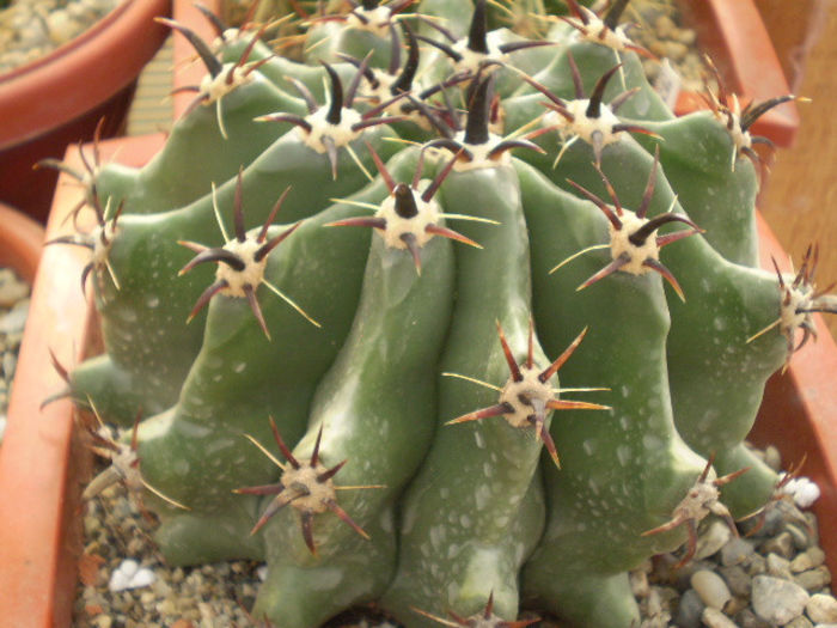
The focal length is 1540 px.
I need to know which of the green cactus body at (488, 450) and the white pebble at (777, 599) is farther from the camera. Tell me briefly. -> The white pebble, by depth.
